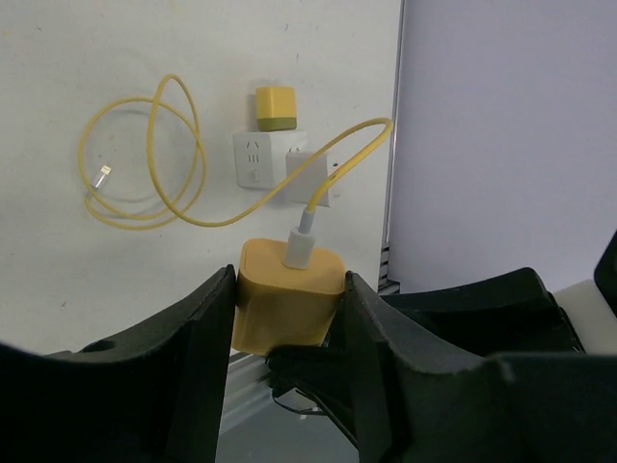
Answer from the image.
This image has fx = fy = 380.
Does the white plug seen at x=260, y=151 need to move down or up in the image so that it reaches the yellow plug seen at x=287, y=304?
(a) down
(b) up
=> a
Does shifting the gripper rightward move it away from the white plug seen at x=260, y=151?
(a) No
(b) Yes
=> b
The white plug seen at x=260, y=151 stays put while the yellow plug seen at x=287, y=304 is moved to it. Is that move closer to the camera or farther from the camera?
(a) closer
(b) farther
=> b
